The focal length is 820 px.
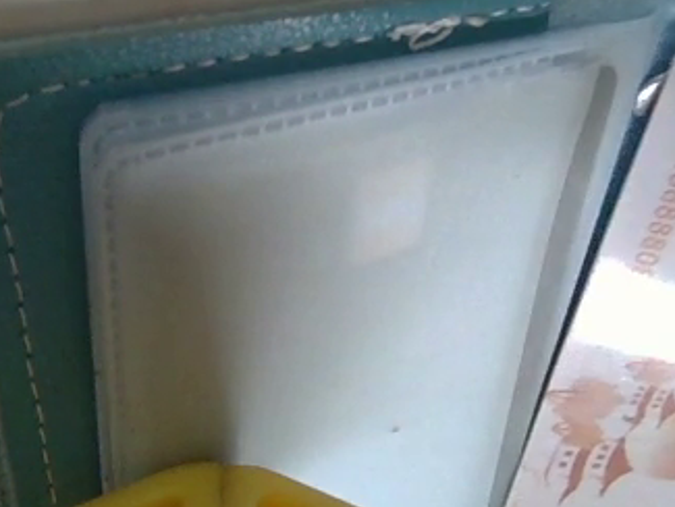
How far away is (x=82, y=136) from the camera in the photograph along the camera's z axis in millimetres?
61

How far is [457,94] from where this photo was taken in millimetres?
78

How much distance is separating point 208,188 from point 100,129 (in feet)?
0.037

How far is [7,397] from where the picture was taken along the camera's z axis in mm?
73

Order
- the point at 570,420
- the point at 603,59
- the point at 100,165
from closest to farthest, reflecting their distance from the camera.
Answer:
the point at 100,165
the point at 603,59
the point at 570,420

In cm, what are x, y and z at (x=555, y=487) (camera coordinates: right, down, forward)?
(3.0, 3.3, 12.4)

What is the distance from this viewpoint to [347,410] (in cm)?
9.5

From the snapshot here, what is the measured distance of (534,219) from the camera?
0.094 metres

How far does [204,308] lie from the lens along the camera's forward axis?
0.075 m

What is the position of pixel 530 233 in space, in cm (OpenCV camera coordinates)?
(2.1, -0.2, 9.5)

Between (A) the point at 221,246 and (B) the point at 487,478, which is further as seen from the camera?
(B) the point at 487,478

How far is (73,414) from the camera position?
0.077m

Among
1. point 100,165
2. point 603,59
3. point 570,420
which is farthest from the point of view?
point 570,420

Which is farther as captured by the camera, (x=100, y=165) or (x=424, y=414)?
(x=424, y=414)

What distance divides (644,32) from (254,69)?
0.045 m

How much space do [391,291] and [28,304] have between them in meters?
0.037

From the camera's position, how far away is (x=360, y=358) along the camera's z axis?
0.091 meters

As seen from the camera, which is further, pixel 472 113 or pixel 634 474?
pixel 634 474

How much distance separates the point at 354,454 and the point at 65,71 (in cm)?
6.0

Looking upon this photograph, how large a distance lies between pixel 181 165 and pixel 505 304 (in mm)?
48

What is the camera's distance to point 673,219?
100mm

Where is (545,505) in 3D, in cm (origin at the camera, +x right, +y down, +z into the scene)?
(3.0, 3.6, 12.6)
